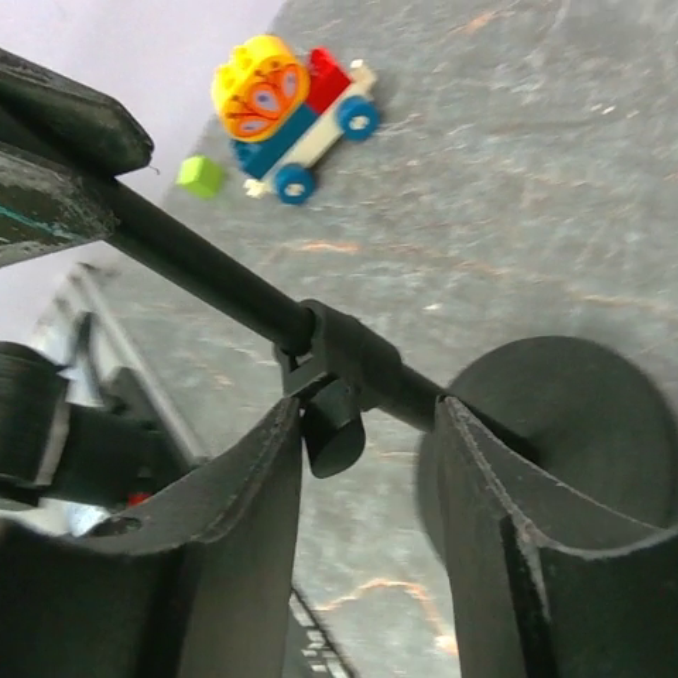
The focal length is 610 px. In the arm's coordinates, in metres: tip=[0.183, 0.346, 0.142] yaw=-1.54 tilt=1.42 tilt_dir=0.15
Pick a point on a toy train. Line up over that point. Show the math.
Toy train: pixel (290, 105)
Spot straight below the gripper: (370, 409)
Gap right in the picture ≈ -0.127 m
Gap up in the picture ≈ 0.266 m
Picture right, in the arm's axes = (cos(yaw), sin(yaw)) = (cos(-1.54), sin(-1.54)) = (0.031, -1.000)
Picture up, in the arm's axes = (-sin(yaw), cos(yaw)) = (1.000, 0.031)
Move = gap right × picture right + gap up × picture up = -0.127 × (0.031, -1.000) + 0.266 × (1.000, 0.031) = (0.262, 0.135) m
Goal = tip + move = (0.183, 0.346) + (0.262, 0.135) = (0.445, 0.481) m
Distance to move = √(0.262² + 0.135²) = 0.295 m
Lined up already (within 0.02 m)? 0.295 ≥ 0.02, so no
